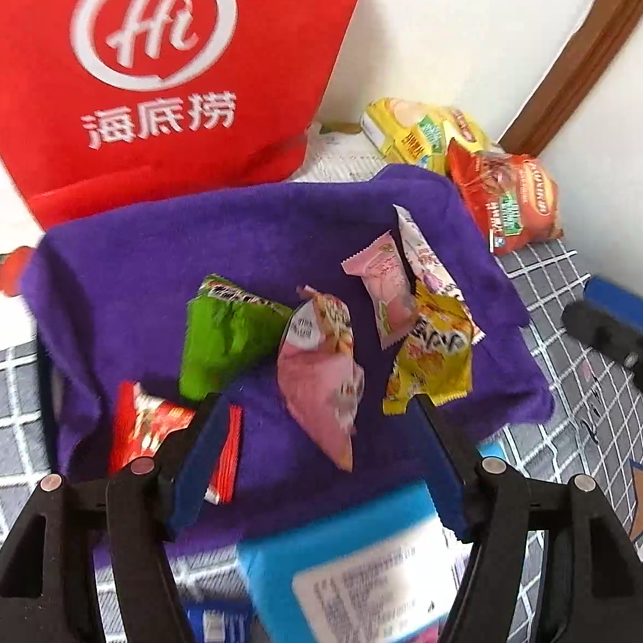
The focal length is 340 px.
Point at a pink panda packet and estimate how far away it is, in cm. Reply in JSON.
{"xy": [322, 383], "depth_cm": 15.7}
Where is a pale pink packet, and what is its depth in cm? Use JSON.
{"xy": [379, 263], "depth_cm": 22.5}
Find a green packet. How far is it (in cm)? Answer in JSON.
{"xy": [234, 326], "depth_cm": 16.2}
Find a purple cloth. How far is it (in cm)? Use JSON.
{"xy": [110, 282], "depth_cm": 19.2}
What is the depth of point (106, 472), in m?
0.143
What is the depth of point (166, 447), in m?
0.081
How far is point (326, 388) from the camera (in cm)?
15.7
